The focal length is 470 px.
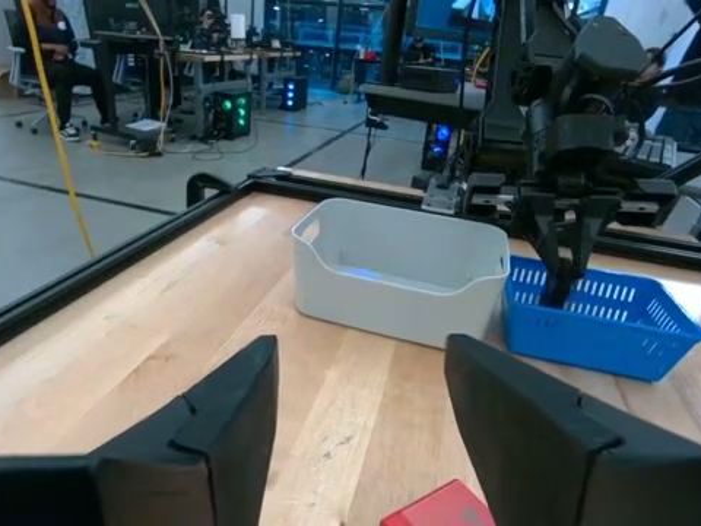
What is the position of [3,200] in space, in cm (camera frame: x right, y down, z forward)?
(-213.9, -38.4, 275.1)

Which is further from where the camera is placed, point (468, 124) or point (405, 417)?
point (468, 124)

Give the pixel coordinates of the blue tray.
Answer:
(598, 314)

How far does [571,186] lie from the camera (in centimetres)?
44.9

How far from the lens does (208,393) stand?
0.07 m

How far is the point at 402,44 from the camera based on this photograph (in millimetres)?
1132

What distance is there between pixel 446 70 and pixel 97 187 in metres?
2.80

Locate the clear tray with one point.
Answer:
(400,278)

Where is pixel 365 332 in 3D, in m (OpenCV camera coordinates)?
(0.013, 0.065, 0.442)

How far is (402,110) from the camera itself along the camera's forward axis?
1166 millimetres

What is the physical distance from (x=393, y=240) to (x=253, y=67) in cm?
544.9

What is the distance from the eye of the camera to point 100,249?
2.34m

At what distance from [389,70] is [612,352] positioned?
3.098ft

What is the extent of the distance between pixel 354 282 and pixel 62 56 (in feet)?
13.88

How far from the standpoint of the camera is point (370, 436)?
1.066 ft

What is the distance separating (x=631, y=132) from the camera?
428 millimetres

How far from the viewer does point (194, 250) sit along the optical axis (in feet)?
1.82

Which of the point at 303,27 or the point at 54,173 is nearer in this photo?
the point at 54,173
